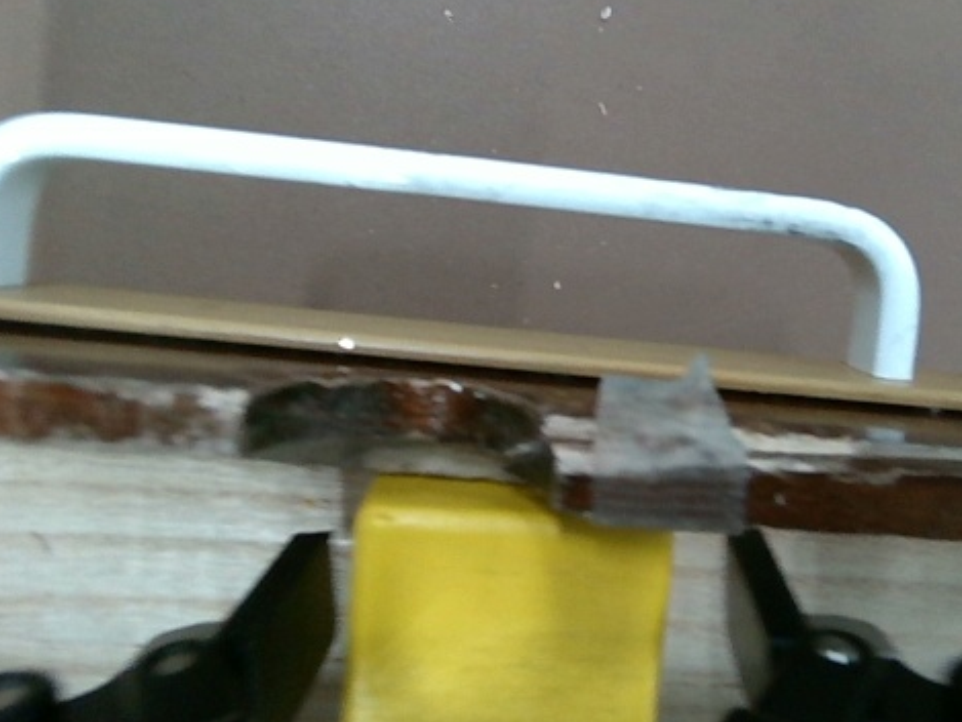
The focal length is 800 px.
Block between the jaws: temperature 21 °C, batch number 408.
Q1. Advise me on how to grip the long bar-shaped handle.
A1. Close the jaws around the middle of the straight bar, using the gap beneath it, and pull steadily.

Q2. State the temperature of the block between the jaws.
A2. 21 °C

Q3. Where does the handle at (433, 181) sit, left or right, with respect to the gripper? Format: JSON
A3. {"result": "left"}

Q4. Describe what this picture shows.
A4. A yellow block sits between two black gripper jaws by a worn wooden edge with a piece of grey tape on it, and a white bar handle is fixed to a tan strip beyond.

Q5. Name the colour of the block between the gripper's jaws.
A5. The block is yellow.

